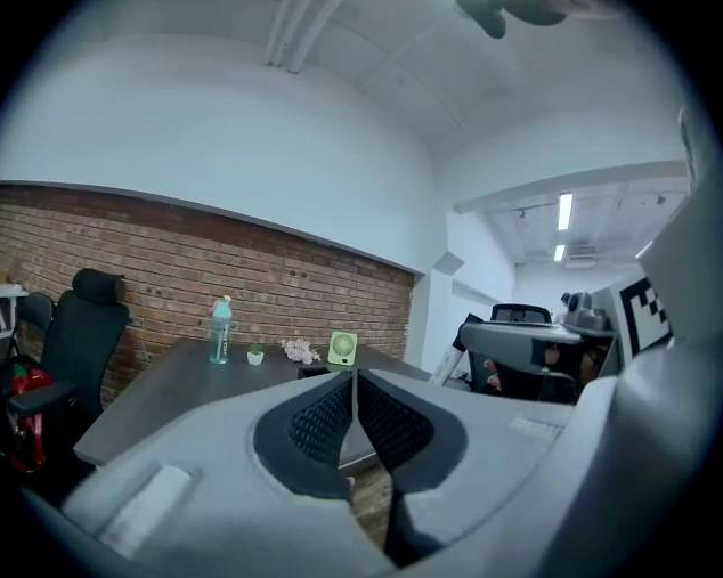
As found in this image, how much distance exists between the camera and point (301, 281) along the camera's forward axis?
104.3cm

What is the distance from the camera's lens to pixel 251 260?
869 millimetres

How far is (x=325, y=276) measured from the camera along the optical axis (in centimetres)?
113.6

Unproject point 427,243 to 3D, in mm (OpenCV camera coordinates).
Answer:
(628, -436, 1559)

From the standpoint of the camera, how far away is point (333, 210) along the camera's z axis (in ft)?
3.34

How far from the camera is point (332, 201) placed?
1011 millimetres

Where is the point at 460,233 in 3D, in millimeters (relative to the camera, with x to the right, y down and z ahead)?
(995, -562, 1553)

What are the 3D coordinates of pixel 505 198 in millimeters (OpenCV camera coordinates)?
(1400, -869, 1265)

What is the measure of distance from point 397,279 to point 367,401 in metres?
1.48

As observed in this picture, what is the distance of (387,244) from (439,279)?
27.06 inches

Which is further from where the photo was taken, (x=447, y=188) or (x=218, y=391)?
(x=447, y=188)

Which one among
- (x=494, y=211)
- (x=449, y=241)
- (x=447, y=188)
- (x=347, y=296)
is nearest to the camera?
(x=347, y=296)

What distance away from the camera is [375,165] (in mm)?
1221

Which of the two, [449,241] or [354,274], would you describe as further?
[449,241]

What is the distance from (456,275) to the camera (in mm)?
1956

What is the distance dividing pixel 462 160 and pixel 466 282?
152.2 cm

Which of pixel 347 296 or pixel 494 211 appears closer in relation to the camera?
pixel 347 296

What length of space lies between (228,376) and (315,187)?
1.06m

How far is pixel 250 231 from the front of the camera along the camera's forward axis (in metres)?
0.86

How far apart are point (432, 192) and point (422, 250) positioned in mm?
776

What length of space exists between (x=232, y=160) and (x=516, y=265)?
754.1cm

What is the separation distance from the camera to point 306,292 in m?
1.06

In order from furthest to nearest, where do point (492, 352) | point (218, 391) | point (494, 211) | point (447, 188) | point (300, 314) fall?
point (494, 211) > point (447, 188) > point (300, 314) > point (218, 391) > point (492, 352)
